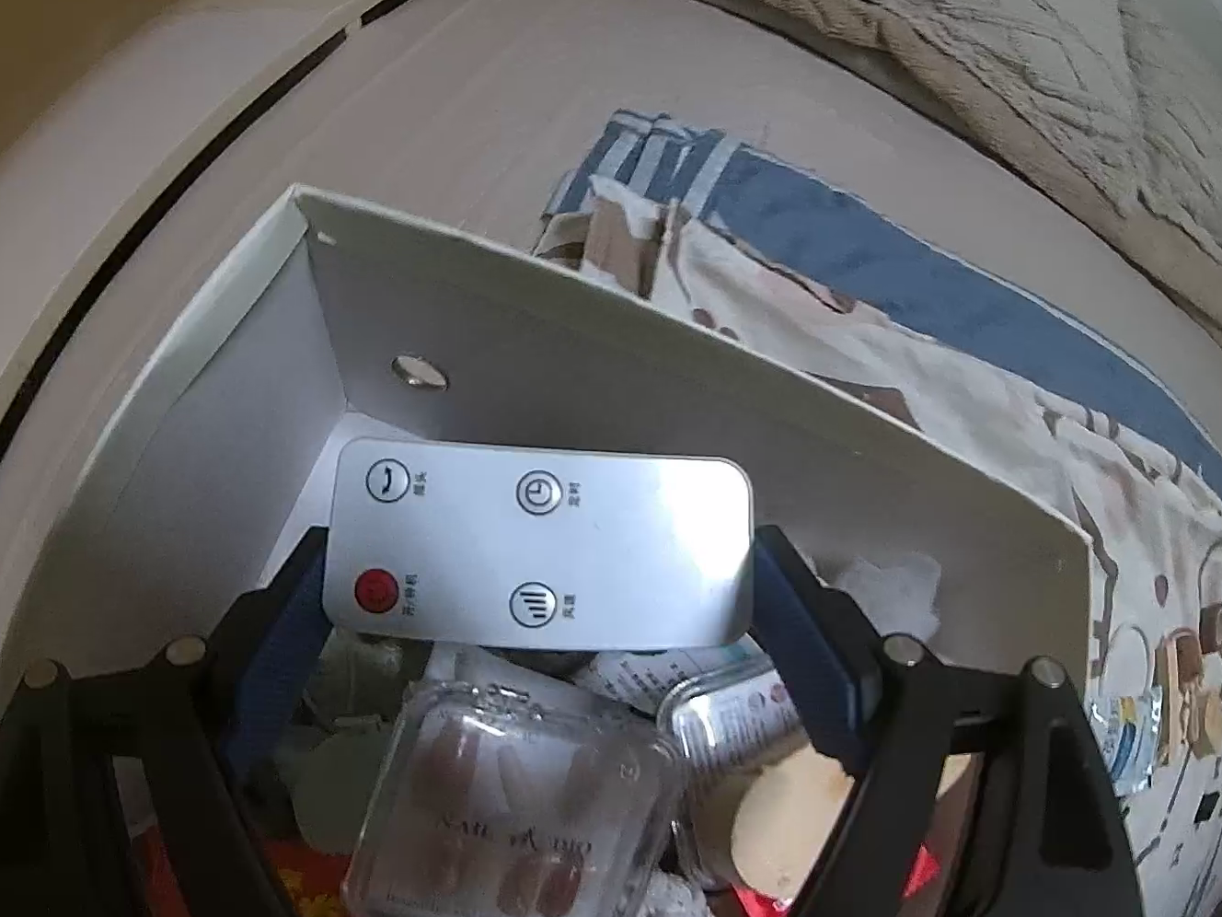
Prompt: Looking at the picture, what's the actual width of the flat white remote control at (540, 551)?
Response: 3.9 centimetres wide.

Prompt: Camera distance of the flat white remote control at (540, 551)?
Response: About 10.3 centimetres from the camera.

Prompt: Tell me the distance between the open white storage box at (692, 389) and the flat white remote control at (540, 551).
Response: roughly 5.8 centimetres

